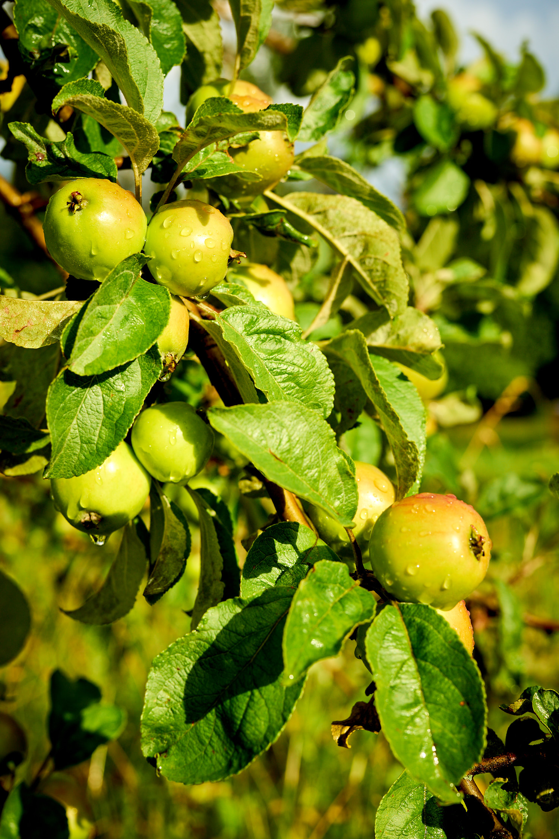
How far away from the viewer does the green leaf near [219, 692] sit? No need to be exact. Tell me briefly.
Close to 13 inches.

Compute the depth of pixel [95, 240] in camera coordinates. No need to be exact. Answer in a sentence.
That's 13 inches.

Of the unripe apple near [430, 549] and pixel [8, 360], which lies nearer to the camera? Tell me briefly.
The unripe apple near [430, 549], it seems.

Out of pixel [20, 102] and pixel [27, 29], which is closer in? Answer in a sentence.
That would be pixel [27, 29].

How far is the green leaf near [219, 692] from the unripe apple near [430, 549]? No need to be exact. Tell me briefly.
About 4 inches apart.

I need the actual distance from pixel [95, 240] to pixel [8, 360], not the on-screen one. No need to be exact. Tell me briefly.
Close to 6 inches.

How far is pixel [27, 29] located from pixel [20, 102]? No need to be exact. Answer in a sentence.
It comes to 4 inches.

